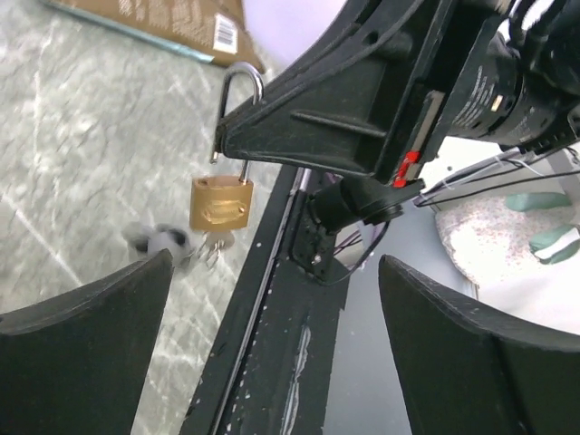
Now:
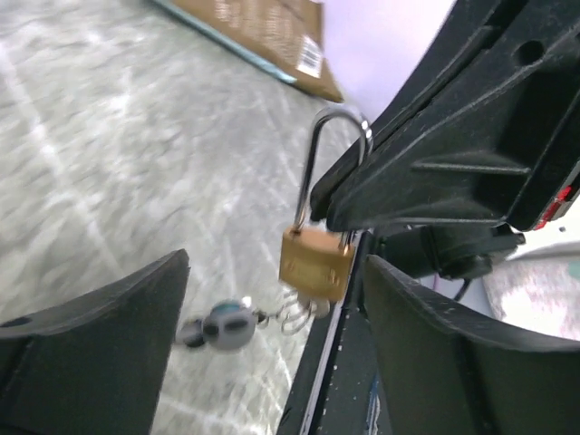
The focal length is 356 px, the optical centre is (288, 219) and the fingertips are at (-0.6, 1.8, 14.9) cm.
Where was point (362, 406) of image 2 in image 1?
[293, 337]
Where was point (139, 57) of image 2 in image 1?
[47, 61]
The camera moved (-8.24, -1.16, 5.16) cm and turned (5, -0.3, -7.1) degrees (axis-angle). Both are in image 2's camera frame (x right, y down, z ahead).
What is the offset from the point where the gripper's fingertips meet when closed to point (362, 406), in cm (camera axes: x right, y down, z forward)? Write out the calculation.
In image 1: (293, 337)
Lens distortion: small
With the camera's turn undone = (293, 337) rotated by (-5, 0.3, 7.1) degrees = (278, 372)
Parallax in x = 278 - 362 = -84 px
Pixels from centre = 278 - 288 = -10 px
Depth = (focal length · move right - pixels from centre · move ahead) / parallax = (356 · (-8.24) - (-10) · 5.16) / (-84) = (-2933.44 - (-51.6)) / (-84) = -2881.84 / (-84) = 34.3 cm
Right of the camera ≈ 7.1 cm
Down from the camera ≈ 18.2 cm
From the fingertips = (right, down, depth) - fingertips = (7.1, 18.2, 34.3) - (-0.6, 1.8, 14.9) = (7.7, 16.4, 19.4) cm
Between the fingers? no
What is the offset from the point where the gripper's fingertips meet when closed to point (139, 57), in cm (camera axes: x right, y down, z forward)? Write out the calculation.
In image 1: (47, 61)
Lens distortion: small
With the camera's turn undone = (47, 61) rotated by (-5, 0.3, 7.1) degrees = (77, 70)
Parallax in x = 77 - 139 = -62 px
Pixels from centre = 77 - 288 = -211 px
Depth = (focal length · move right - pixels from centre · move ahead) / parallax = (356 · (-8.24) - (-211) · 5.16) / (-62) = (-2933.44 - (-1088.76)) / (-62) = -1844.68 / (-62) = 29.8 cm
Right of the camera ≈ -12.6 cm
Down from the camera ≈ -13.7 cm
From the fingertips = (right, down, depth) - fingertips = (-12.6, -13.7, 29.8) - (-0.6, 1.8, 14.9) = (-12.0, -15.5, 14.9) cm
Between the fingers? no
